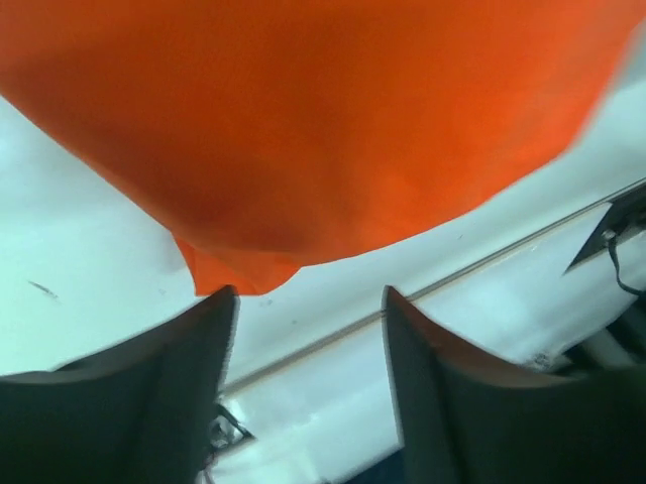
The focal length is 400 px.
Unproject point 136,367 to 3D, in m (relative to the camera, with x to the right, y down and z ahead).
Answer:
(-0.034, 0.023, 0.072)

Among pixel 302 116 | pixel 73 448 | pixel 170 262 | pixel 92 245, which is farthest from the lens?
pixel 170 262

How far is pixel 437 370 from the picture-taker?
74 millimetres

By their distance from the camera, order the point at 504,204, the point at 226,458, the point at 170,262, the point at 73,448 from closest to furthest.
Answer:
the point at 73,448
the point at 170,262
the point at 504,204
the point at 226,458

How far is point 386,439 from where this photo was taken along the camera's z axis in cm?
66.7

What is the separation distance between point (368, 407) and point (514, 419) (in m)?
0.484

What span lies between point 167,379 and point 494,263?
1.116 feet

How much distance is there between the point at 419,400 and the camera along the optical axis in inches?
3.39

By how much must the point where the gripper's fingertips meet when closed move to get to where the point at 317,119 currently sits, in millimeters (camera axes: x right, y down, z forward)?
(4, -59, -16)

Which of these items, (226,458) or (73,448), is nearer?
(73,448)

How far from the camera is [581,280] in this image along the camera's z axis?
0.546 meters

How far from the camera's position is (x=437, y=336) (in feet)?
0.309

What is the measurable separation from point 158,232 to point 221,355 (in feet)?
0.280

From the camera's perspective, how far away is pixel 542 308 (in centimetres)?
54.9

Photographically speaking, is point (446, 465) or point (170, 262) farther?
point (170, 262)

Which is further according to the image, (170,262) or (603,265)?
(603,265)

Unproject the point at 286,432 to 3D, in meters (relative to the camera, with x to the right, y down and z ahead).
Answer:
(-0.040, 0.201, 0.422)

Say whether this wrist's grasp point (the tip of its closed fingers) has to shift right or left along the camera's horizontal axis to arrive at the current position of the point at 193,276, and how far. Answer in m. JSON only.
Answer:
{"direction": "left", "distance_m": 0.059}

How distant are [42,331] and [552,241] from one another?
0.423 m

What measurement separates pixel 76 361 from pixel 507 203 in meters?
0.311

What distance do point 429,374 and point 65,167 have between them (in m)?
0.147

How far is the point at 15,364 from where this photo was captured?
200 millimetres

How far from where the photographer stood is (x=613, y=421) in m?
0.034

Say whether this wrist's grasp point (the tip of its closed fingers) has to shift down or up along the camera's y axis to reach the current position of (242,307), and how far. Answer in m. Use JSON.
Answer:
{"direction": "down", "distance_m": 0.023}

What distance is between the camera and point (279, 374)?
1.066 feet

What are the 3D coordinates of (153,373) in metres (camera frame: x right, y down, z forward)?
(-0.032, 0.025, 0.075)

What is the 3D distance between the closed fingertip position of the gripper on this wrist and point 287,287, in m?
0.109
